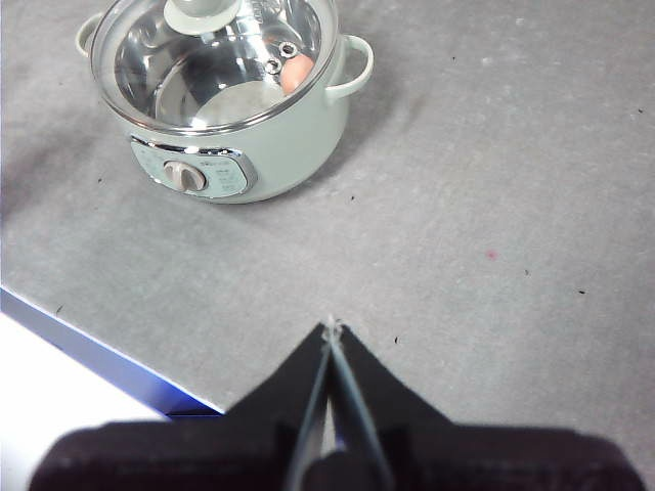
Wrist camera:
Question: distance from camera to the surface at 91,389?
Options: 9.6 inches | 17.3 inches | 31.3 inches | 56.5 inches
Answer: 17.3 inches

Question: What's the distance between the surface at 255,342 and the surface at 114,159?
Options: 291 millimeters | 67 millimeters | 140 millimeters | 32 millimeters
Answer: 291 millimeters

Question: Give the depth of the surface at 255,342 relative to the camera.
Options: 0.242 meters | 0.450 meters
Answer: 0.450 meters

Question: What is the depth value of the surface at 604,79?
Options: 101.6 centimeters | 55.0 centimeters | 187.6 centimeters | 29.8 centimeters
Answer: 55.0 centimeters

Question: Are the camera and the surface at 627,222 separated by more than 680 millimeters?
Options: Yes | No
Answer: No

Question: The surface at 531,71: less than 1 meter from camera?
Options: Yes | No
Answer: Yes

